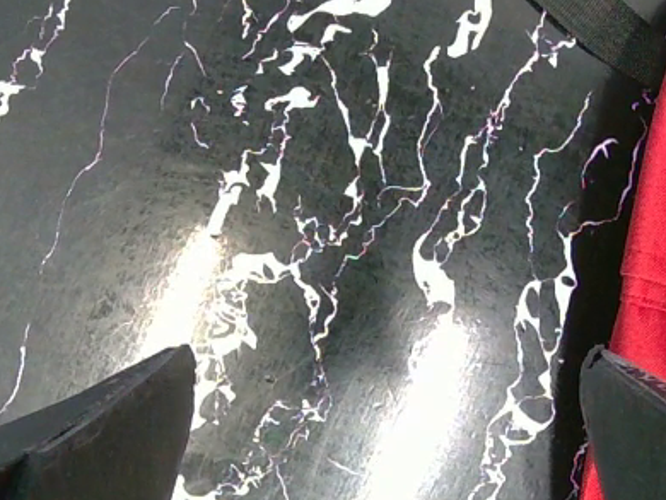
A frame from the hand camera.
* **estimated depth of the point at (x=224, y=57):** 0.31 m.
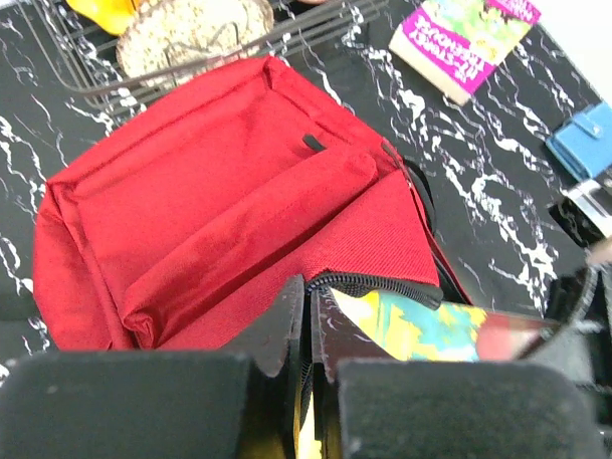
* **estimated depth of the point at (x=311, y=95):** 0.43 m.
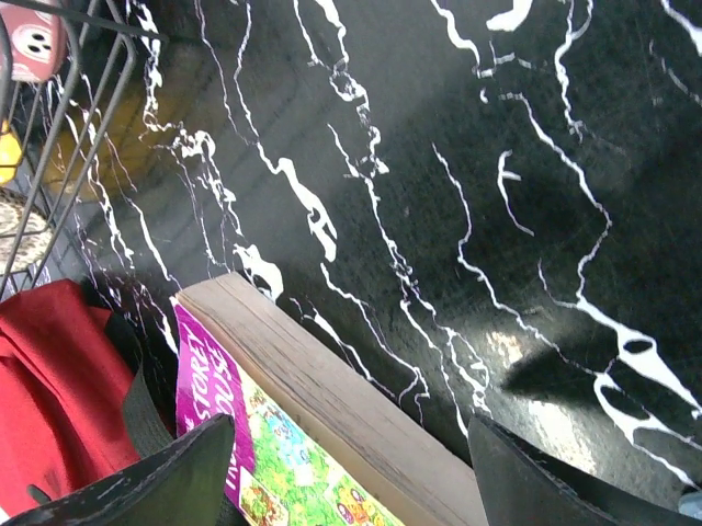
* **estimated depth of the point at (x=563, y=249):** 0.14 m.
